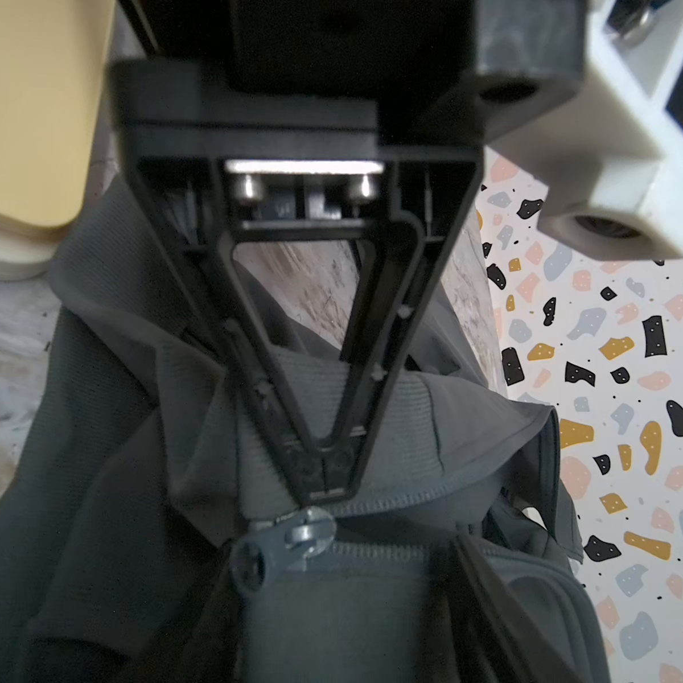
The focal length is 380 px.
how far forward must the claw go to be level with the jacket
(in centimeters) Digits only.

4.2

I want to point straight at the metal zipper slider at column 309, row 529. In my camera view, up or down?

up

The gripper needs to line up with the jacket; what side-to-side move does that take? (in centimeters)

left by 8.5

How far do the fingertips need to slide left or right to match up with the metal zipper slider? (in centimeters)

left by 0.8

